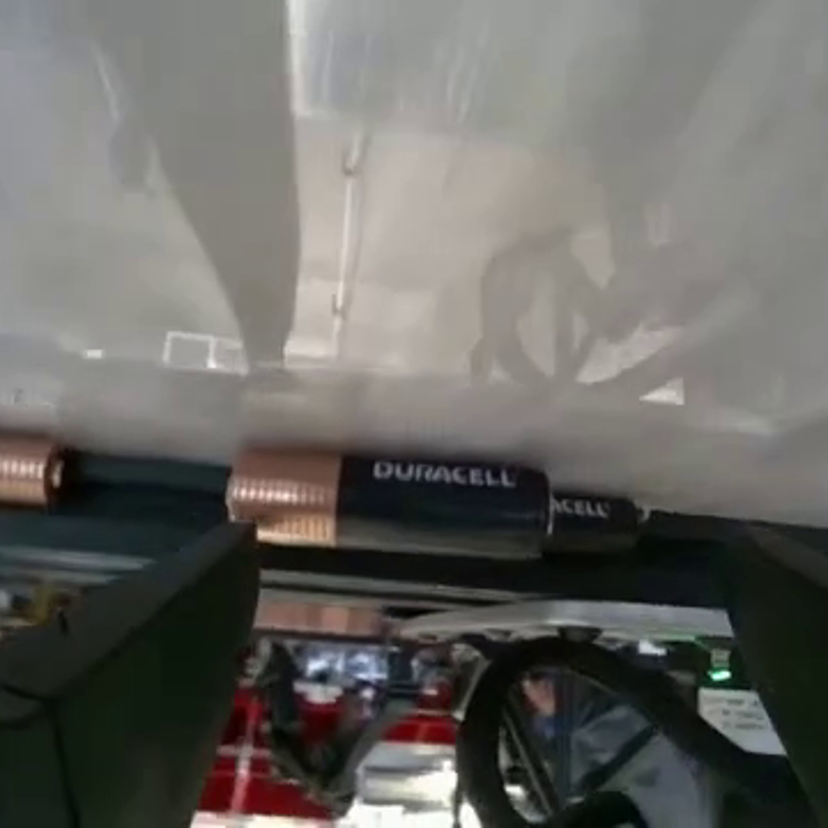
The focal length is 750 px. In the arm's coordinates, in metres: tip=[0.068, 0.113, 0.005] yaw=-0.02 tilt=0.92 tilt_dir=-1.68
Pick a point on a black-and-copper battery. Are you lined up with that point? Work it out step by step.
Black-and-copper battery: pixel (364, 502)
Spot straight below the gripper: (502, 442)
Error right in the picture ≈ -0.021 m
Error up in the picture ≈ -0.005 m
Picture right, in the arm's axes = (cos(yaw), sin(yaw)) = (cos(-0.02), sin(-0.02)) = (1.000, -0.020)
Picture up, in the arm's axes = (-sin(yaw), cos(yaw)) = (0.020, 1.000)
Move = error right × picture right + error up × picture up = -0.021 × (1.000, -0.020) + (-0.005) × (0.020, 1.000) = (-0.021, -0.005) m
Target = tip + move = (0.068, 0.113) + (-0.021, -0.005) = (0.047, 0.108) m
Length of the move = √((-0.021)² + (-0.005)²) = 0.022 m
Lined up (within 0.02 m)? 0.022 ≥ 0.02, so no
